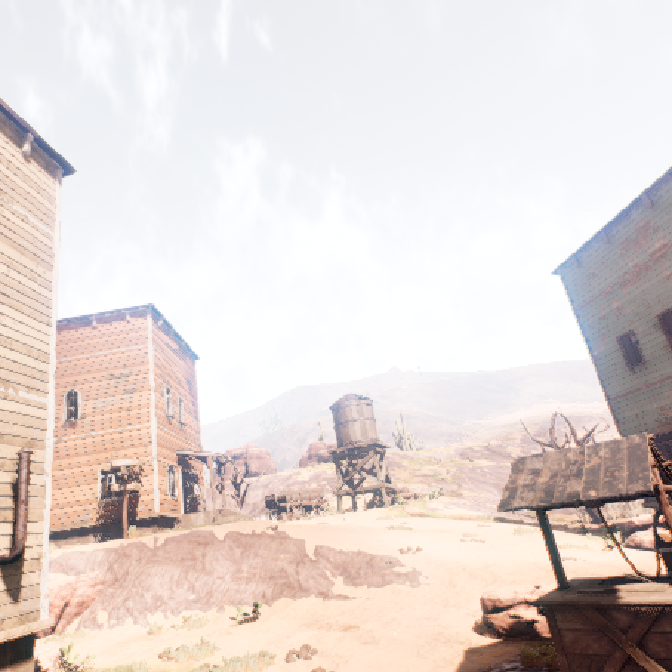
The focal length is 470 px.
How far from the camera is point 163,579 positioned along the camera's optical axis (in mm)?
13071

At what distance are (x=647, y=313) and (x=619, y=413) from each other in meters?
4.21

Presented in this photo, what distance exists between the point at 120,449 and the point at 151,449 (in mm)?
1500

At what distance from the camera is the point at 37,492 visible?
8.24m

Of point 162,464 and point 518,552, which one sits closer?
point 518,552

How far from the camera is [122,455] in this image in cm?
2068

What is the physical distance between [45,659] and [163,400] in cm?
1493

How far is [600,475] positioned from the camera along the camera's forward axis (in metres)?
5.28

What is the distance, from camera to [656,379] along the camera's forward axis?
1812cm

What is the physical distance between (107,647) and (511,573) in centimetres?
943

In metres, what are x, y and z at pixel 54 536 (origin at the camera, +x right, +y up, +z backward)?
(-12.54, -8.93, -19.46)

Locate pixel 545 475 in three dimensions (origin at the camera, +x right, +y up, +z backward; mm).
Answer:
(2418, -1661, -5759)

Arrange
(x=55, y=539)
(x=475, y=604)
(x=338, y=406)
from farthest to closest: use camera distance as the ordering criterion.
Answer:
(x=338, y=406) > (x=55, y=539) > (x=475, y=604)

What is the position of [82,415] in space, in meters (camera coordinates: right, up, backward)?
(-12.20, -3.83, -21.39)

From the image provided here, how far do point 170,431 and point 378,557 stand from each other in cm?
1424

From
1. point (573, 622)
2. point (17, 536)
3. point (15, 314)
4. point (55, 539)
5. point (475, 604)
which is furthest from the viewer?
point (55, 539)

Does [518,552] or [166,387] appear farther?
[166,387]

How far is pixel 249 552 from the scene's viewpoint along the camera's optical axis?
13521mm

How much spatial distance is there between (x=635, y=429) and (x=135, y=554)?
61.2ft

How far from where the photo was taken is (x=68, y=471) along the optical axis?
67.0ft

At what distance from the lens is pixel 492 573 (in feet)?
37.3

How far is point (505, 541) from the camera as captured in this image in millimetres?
15694

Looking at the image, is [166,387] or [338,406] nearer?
[166,387]
